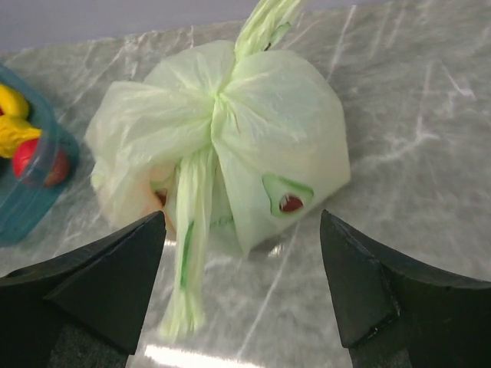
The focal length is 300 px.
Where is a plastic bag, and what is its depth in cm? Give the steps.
Position in the image: (231, 130)
Opposite edges: (118, 226), (339, 103)
Apparent size = sqrt((339 - 118)**2 + (226 - 103)**2) = 253 px
Physical size ~ 23.0 cm
Depth = focal length * physical size / apparent size = 300 * 23.0 / 253 = 27.3 cm
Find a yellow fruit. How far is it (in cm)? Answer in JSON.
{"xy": [14, 105], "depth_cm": 48.3}
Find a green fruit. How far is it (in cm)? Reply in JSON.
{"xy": [290, 195], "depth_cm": 26.5}
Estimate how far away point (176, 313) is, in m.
0.209
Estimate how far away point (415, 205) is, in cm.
31.5
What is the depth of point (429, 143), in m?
0.329
